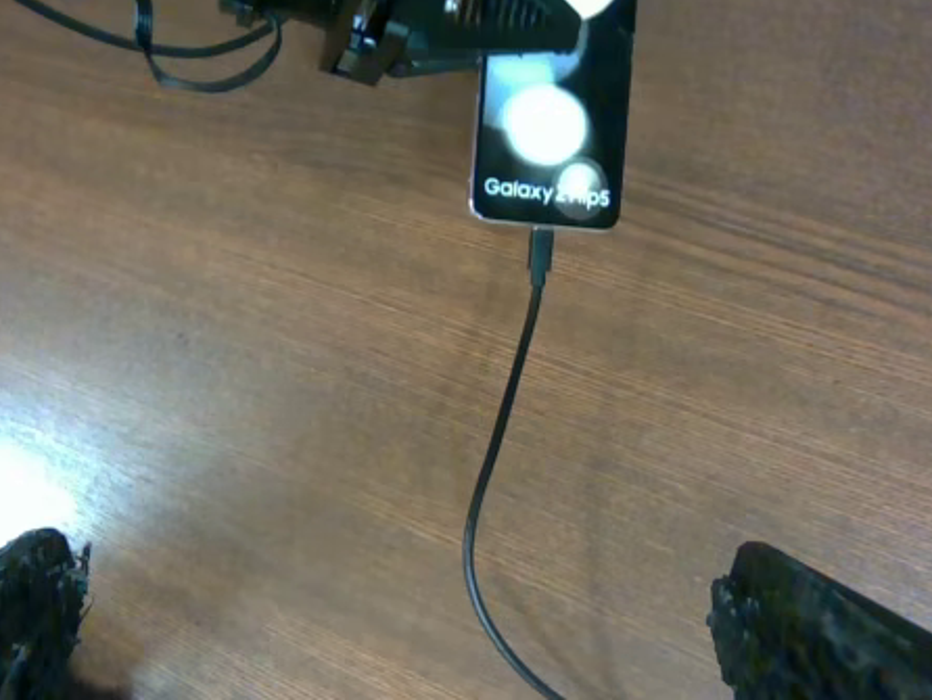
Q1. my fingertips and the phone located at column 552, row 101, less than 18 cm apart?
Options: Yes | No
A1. No

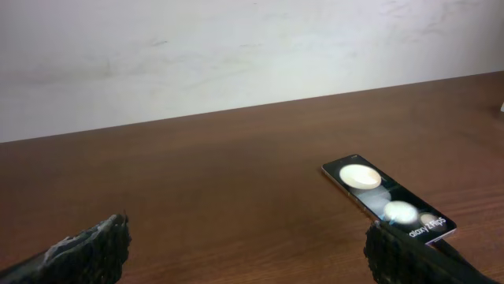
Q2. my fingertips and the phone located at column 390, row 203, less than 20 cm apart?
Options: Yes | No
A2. No

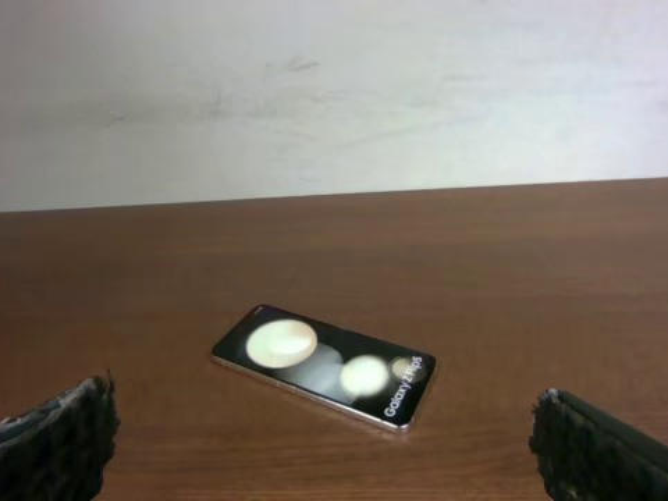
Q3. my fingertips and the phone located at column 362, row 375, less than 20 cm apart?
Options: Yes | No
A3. No

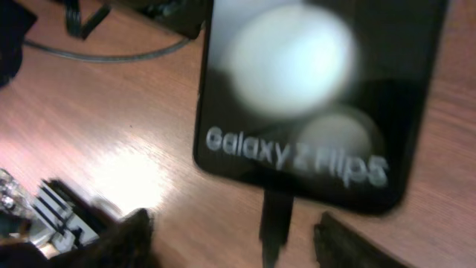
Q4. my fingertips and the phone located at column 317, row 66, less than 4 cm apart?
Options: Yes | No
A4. No

